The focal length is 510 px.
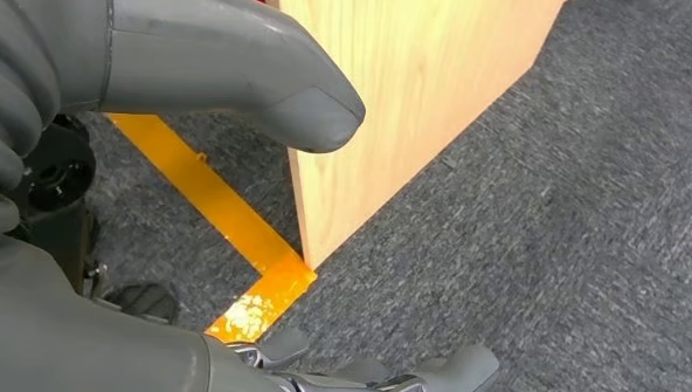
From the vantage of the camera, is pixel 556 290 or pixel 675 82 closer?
pixel 556 290

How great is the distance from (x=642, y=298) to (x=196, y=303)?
682mm

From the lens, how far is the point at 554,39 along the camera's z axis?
1.02m

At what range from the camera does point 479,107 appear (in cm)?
88.5

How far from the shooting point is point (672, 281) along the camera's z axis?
0.78 m

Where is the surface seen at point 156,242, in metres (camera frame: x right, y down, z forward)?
(-0.291, 0.073, 0.779)

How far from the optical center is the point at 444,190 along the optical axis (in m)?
0.84

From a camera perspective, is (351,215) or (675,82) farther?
(675,82)

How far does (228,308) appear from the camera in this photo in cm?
73.2

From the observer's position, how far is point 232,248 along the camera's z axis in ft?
2.55

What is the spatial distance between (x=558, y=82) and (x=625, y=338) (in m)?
0.49

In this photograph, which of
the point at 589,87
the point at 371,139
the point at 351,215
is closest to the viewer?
the point at 371,139

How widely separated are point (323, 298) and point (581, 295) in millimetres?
400

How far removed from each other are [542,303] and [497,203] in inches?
7.10

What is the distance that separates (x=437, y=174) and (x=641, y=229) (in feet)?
1.15

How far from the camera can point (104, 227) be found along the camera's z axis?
0.79 metres

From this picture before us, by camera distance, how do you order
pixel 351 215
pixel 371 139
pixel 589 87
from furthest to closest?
pixel 589 87
pixel 351 215
pixel 371 139

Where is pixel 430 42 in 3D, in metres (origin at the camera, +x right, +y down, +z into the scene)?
(0.091, -0.163, 0.547)

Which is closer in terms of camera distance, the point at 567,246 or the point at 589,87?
the point at 567,246

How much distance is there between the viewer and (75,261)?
0.46m

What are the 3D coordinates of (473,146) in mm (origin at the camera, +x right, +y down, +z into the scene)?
(226, -85, 885)

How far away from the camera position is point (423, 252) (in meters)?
0.79

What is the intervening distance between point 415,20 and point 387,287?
1.332 feet
